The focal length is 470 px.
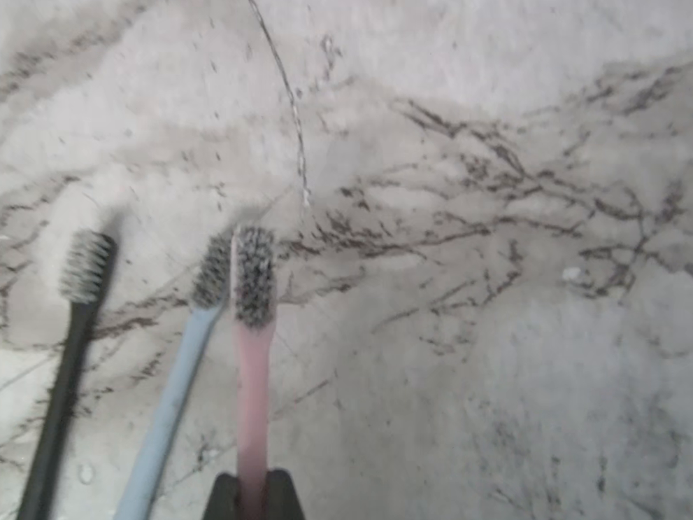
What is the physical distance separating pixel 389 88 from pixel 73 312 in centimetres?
11.9

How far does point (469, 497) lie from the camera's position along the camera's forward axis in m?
0.134

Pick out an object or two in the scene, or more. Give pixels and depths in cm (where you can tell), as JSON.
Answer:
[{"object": "black toothbrush", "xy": [66, 411], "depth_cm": 13.2}, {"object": "pink toothbrush", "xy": [252, 381]}]

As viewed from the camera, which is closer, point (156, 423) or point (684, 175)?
point (156, 423)

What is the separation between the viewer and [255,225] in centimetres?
14.4

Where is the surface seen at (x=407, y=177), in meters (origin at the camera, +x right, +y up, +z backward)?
(0.017, 0.024, -0.148)

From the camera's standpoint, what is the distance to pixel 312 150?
149 millimetres

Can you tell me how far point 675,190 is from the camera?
0.149 meters

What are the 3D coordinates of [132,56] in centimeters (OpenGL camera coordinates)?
(-7.7, 6.8, -15.3)

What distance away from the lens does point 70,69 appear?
152mm

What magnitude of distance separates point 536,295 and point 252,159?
91mm

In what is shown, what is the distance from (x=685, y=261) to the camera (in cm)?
14.5

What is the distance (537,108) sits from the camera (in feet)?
0.499

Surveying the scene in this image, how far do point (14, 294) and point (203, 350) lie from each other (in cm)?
6.9

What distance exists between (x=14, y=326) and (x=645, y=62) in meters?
0.209

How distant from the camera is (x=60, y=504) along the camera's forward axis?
12.9 centimetres

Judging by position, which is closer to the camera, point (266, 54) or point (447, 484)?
point (447, 484)
